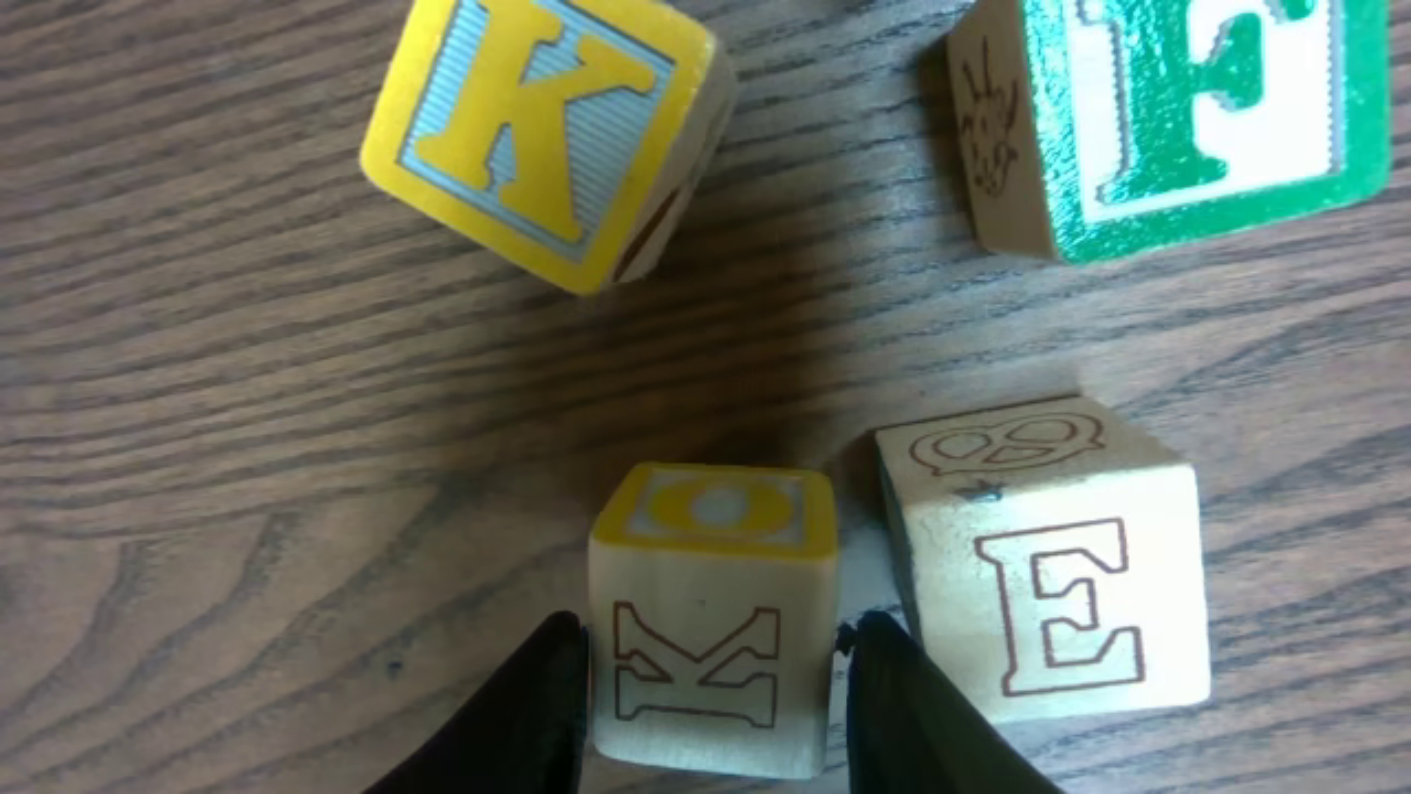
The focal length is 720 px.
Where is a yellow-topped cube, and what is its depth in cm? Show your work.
Position in the image: (713, 550)
Edges: (593, 614), (835, 626)
Size in the image = √((835 - 593)² + (626 - 614)²) = 242 px
True size ≈ 2.9 cm
Depth = focal length · true size / size in the image = 720 · 2.9 / 242 = 8.6 cm
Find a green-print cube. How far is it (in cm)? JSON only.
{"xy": [1178, 120], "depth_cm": 6.5}
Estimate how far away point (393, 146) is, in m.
0.07
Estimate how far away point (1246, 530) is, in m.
0.10
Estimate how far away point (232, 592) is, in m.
0.13
